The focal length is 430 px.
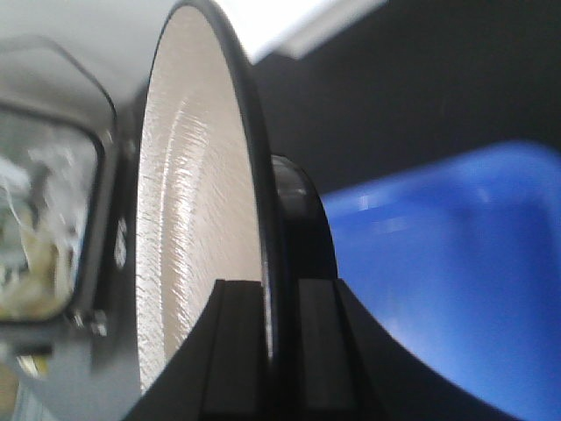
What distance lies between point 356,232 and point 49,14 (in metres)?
0.666

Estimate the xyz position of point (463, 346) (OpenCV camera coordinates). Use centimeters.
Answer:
(12.2, 9.9, 29.0)

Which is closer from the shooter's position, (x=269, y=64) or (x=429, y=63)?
(x=429, y=63)

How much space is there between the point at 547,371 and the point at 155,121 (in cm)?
25.8

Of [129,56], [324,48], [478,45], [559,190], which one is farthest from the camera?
[129,56]

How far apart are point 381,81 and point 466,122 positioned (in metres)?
0.110

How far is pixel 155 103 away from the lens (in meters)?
0.214

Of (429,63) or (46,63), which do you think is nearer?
(429,63)

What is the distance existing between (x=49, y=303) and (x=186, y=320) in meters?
0.613

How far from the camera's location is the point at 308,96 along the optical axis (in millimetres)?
507

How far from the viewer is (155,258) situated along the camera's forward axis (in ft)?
0.788

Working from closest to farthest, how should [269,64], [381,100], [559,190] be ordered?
1. [559,190]
2. [381,100]
3. [269,64]

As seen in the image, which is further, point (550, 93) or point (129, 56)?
point (129, 56)

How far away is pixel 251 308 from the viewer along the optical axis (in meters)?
0.095

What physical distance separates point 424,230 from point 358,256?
69mm

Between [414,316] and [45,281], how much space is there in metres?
0.630

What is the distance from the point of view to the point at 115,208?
2.612ft

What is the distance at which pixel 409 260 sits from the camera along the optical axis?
1.107ft

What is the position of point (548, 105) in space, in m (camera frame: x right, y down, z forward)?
(0.177, -0.060, 0.289)

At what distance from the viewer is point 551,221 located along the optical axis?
0.866 feet

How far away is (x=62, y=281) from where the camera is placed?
72.9cm

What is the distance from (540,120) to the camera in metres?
0.291

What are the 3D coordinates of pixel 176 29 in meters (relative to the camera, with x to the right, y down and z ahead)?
(-0.040, -0.065, 0.168)
